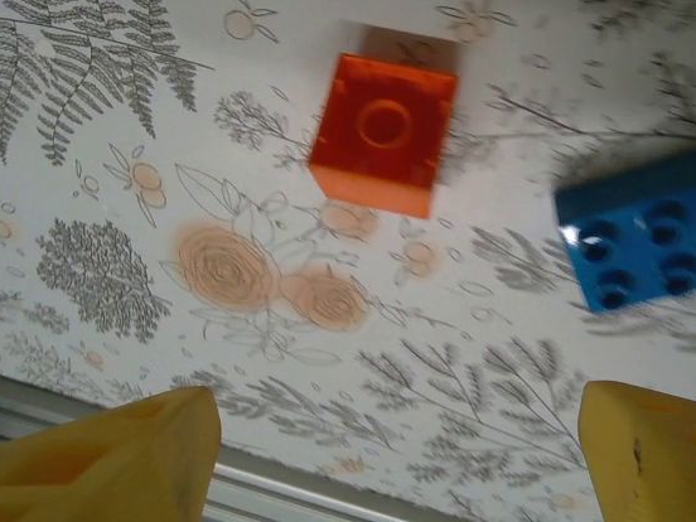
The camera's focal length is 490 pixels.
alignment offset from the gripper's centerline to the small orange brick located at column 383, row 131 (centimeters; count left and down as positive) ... (0.3, -4.0)
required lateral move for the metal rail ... left
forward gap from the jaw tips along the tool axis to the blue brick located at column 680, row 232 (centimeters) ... 3.7
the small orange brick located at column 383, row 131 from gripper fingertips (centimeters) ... 6.4
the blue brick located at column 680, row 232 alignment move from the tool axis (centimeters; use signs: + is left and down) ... (-6.9, -1.8)
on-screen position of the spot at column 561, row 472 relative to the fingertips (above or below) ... below
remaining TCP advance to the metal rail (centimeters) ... 12.4
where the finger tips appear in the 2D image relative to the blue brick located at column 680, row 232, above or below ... below
